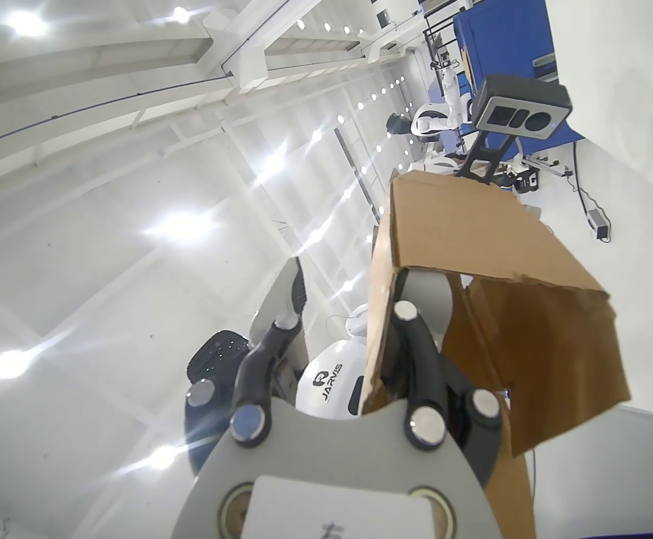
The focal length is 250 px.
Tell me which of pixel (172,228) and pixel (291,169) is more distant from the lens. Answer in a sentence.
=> In terms of distance to the camera, between pixel (172,228) and pixel (291,169) the larger belongs to pixel (291,169).
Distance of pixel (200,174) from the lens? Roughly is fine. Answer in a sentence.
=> The estimated depth of pixel (200,174) from the camera is 3.8 m.
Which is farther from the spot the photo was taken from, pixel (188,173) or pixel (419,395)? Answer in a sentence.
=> Of the pair pixel (188,173) and pixel (419,395), the one farther out is pixel (188,173).
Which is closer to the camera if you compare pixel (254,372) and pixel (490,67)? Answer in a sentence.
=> Weighing pixel (254,372) against pixel (490,67) for camera distance, the nearer is pixel (254,372).
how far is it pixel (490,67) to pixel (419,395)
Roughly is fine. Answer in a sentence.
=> The 3D distance between pixel (490,67) and pixel (419,395) comes to 1.2 m.
